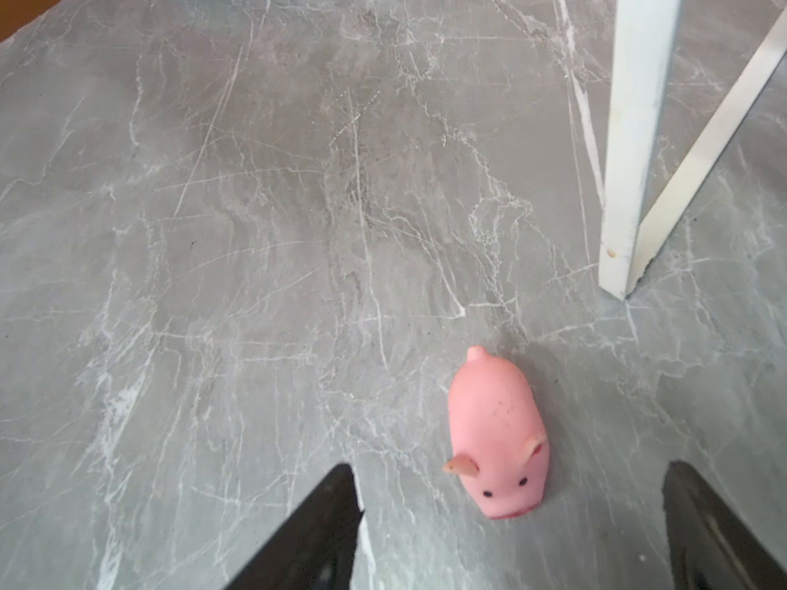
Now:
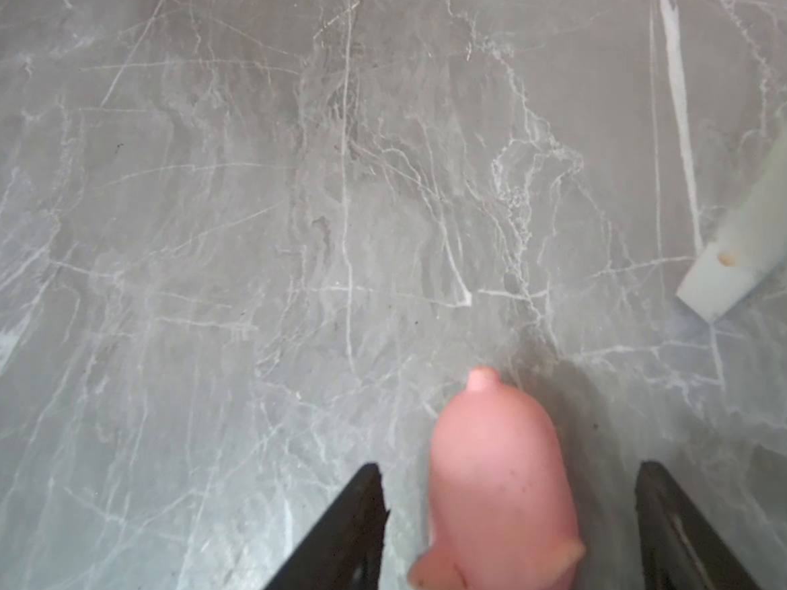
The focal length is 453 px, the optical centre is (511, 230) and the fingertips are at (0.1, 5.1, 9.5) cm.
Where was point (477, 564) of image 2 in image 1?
[483, 457]
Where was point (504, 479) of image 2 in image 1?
[495, 407]
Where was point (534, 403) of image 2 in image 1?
[511, 364]
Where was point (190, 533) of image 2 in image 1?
[287, 500]
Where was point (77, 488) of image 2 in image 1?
[200, 486]
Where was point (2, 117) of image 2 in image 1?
[97, 234]
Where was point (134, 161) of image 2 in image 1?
[206, 252]
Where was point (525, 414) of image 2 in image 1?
[505, 369]
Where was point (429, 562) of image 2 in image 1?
[455, 460]
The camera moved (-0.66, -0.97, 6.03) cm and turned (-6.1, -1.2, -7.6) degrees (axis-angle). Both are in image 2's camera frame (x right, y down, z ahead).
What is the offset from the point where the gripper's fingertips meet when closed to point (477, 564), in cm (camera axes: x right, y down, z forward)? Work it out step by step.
In image 1: (483, 457)
Lens distortion: small
With the camera's turn undone = (483, 457) rotated by (6.1, 1.2, 7.6) degrees = (468, 395)
Shift in y = 395 - 564 = -169 px
Pixels from centre = 395 - 230 = 165 px
Depth = (focal length · move down - pixels from centre · move ahead) / shift = (453 · (-0.97) - 165 · 6.03) / (-169) = (-439.41 - 994.95) / (-169) = -1434.36 / (-169) = 8.5 cm
Right of the camera ≈ -0.6 cm
Down from the camera ≈ 5.8 cm
From the fingertips = (right, down, depth) - fingertips = (-0.6, 5.8, 8.5) - (0.1, 5.1, 9.5) = (-0.7, 0.7, -1.0) cm
Is that point where the fingertips would close? yes
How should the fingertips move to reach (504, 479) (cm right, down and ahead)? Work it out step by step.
In image 1: (495, 407)
Lens distortion: small
With the camera's turn undone = (495, 407) rotated by (6.1, 1.2, 7.6) degrees = (486, 351)
Shift in y = 351 - 479 = -128 px
Pixels from centre = 351 - 230 = 121 px
Depth = (focal length · move down - pixels from centre · move ahead) / shift = (453 · (-0.97) - 121 · 6.03) / (-128) = (-439.41 - 729.63) / (-128) = -1169.04 / (-128) = 9.1 cm
Right of the camera ≈ -0.1 cm
Down from the camera ≈ 4.7 cm
From the fingertips = (right, down, depth) - fingertips = (-0.1, 4.7, 9.1) - (0.1, 5.1, 9.5) = (-0.2, -0.4, -0.4) cm
Is that point where the fingertips would close? yes
